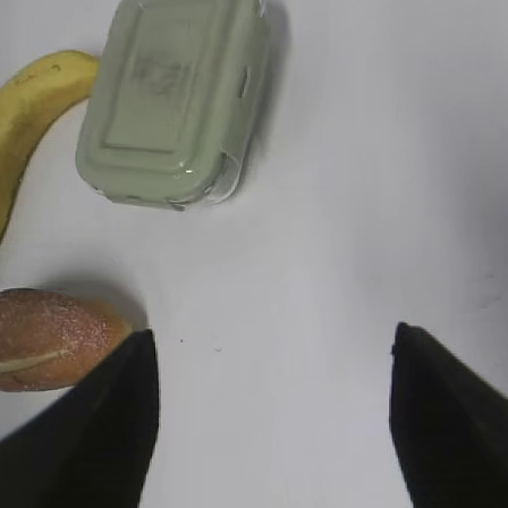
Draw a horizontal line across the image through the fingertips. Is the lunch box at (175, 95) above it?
Yes
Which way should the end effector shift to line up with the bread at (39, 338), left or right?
left
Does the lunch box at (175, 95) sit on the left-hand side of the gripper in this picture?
Yes
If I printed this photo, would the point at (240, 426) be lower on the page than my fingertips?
Yes
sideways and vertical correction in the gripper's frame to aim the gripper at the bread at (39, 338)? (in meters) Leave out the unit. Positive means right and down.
[-0.130, 0.104]
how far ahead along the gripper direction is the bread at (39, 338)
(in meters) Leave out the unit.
0.174
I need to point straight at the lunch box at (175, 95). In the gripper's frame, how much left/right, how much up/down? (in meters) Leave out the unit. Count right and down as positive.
[-0.051, -0.023]
